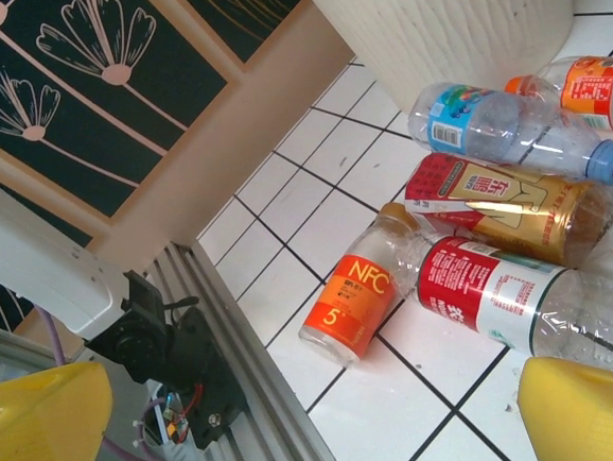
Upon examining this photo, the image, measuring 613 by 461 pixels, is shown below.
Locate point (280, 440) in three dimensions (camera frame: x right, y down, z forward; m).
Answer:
(-0.024, 0.194, 0.388)

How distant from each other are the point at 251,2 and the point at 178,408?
621 mm

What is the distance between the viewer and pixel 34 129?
606 millimetres

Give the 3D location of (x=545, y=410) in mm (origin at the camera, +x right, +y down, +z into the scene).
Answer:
(48, 36, 84)

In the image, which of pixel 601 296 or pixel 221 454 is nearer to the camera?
pixel 601 296

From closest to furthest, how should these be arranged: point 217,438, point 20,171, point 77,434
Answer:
point 77,434
point 217,438
point 20,171

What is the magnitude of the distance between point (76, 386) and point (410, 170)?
1.445ft

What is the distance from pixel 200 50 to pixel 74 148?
252 millimetres

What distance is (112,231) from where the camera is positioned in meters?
0.71

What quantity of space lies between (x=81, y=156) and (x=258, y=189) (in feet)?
0.92

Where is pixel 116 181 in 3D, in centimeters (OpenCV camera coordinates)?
(-31.4, -8.2, 68.7)

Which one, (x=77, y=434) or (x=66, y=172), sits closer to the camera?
(x=77, y=434)

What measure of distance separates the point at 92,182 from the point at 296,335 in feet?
1.46

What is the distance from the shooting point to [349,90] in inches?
26.16

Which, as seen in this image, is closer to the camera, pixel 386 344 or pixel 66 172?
pixel 386 344

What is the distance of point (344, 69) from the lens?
720 millimetres

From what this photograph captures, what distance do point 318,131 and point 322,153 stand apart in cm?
6.2

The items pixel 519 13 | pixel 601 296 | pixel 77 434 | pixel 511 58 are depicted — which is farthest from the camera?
pixel 511 58

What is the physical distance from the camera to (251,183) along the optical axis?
2.298ft

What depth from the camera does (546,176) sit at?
297 millimetres

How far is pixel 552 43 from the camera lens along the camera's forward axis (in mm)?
418

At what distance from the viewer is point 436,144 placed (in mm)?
409

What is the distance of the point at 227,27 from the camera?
2.242 ft
